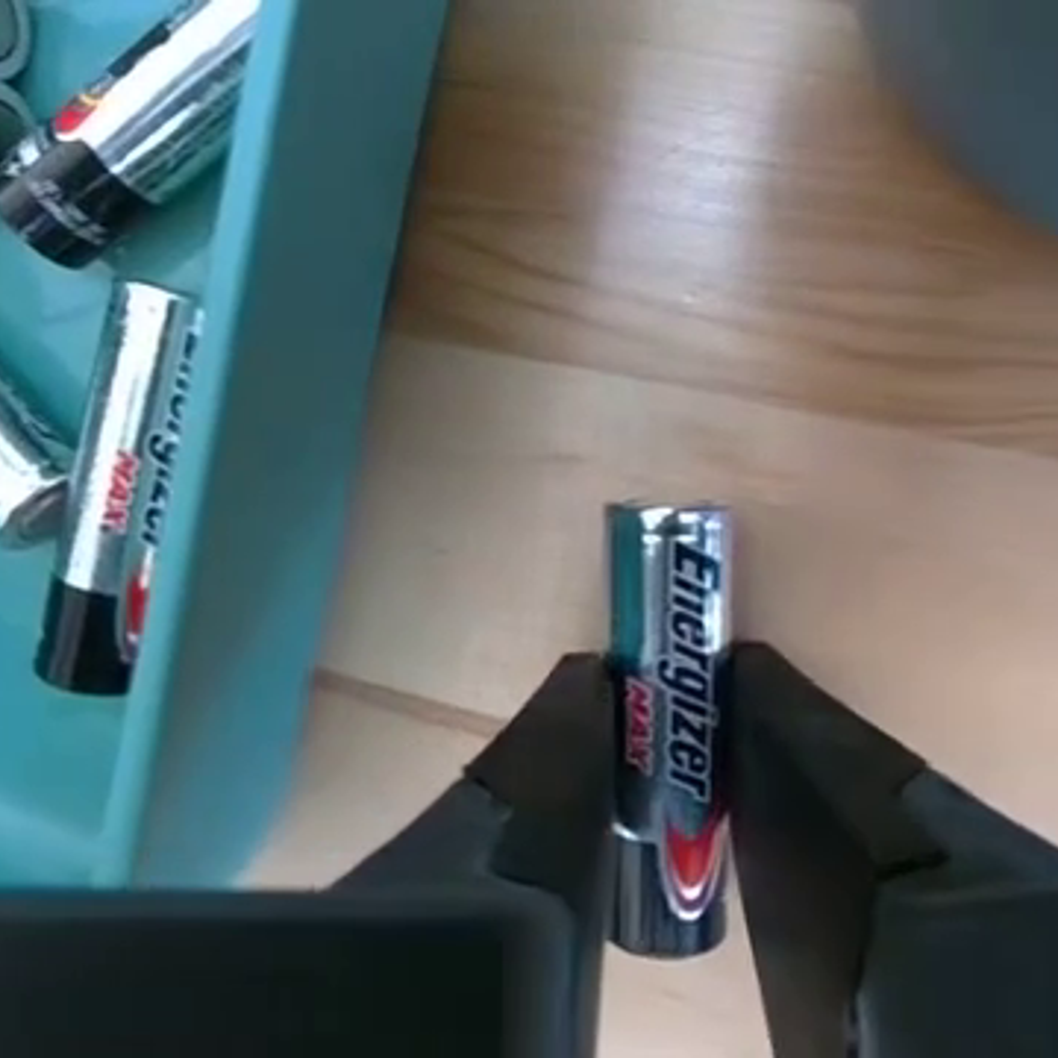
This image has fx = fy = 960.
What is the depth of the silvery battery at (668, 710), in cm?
9.6
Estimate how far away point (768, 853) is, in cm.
8.0
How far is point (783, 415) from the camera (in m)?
0.100
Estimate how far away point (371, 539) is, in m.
0.110
